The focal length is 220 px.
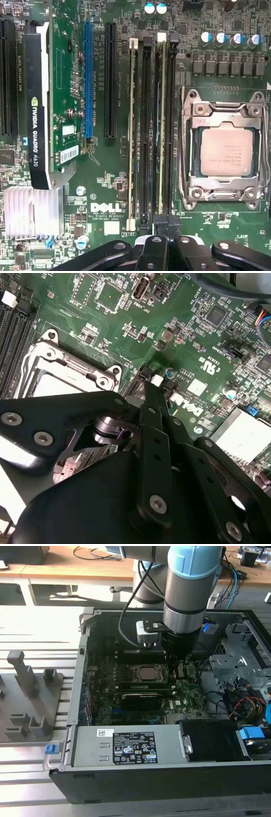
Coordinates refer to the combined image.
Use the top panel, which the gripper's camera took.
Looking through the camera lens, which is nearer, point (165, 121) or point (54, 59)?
point (54, 59)

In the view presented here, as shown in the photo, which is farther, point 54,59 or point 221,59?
point 221,59

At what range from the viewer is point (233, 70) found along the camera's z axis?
0.177 metres

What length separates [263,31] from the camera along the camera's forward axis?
0.179 m

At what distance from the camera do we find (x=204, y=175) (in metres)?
0.184

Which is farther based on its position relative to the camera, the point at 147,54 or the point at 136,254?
the point at 147,54

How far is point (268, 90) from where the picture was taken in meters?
0.182

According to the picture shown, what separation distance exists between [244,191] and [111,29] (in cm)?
17.2

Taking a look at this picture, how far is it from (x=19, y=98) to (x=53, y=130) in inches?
3.60

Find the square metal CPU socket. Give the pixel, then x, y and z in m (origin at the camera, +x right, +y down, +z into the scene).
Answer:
(226, 149), at (0.076, 0.011, 0.180)

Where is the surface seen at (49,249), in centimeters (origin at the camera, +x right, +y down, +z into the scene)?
(-7.4, 10.0, 19.8)

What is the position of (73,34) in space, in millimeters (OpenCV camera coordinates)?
(-39, -65, 147)

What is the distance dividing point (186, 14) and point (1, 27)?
0.144 m

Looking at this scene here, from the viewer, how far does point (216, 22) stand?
0.591 feet

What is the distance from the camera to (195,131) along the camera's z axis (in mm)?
182

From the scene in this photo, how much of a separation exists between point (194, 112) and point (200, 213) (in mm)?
89

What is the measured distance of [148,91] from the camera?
184 mm

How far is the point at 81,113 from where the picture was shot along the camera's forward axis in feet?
0.540
